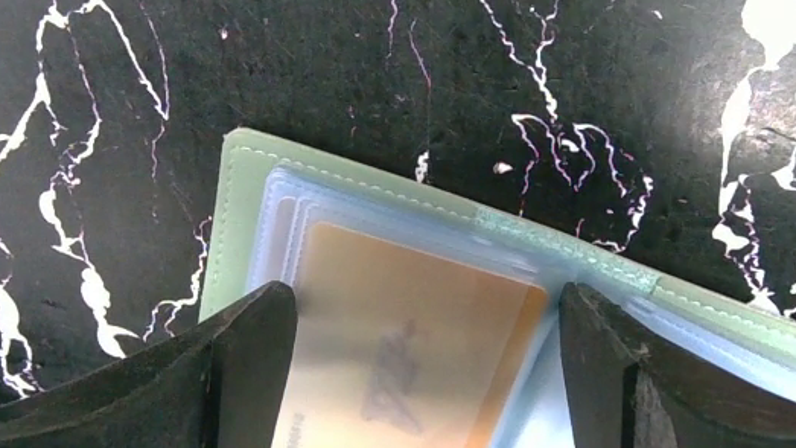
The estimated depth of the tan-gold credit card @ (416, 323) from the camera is 15 centimeters.
